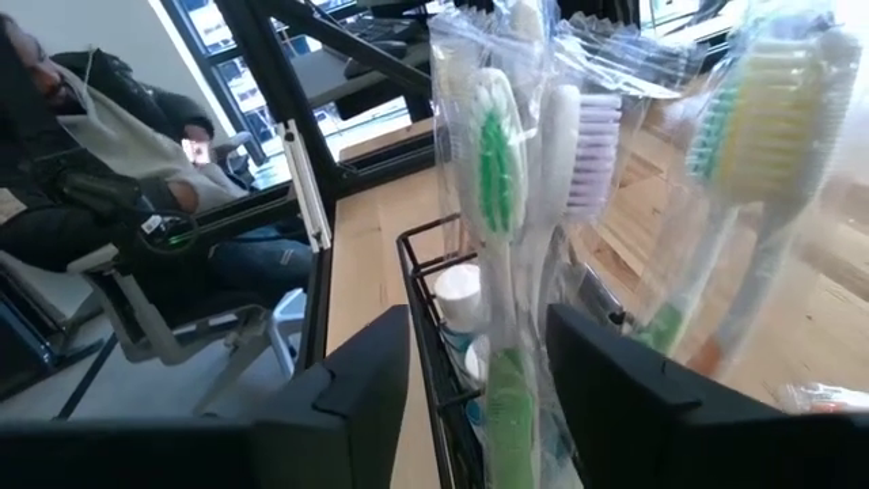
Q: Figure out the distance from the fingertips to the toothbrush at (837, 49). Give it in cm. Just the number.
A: 8.3
